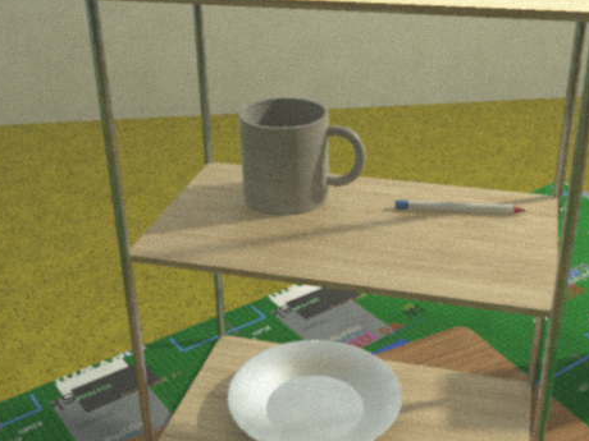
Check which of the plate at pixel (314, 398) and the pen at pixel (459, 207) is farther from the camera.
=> The plate is the farther one.
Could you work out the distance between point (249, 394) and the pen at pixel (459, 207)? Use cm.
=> Best guess: 30.7 cm.
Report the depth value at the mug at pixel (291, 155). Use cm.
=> It's about 75.8 cm away.
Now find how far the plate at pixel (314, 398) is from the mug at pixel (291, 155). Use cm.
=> Around 29.0 cm, point to point.
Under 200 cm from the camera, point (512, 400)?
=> Yes
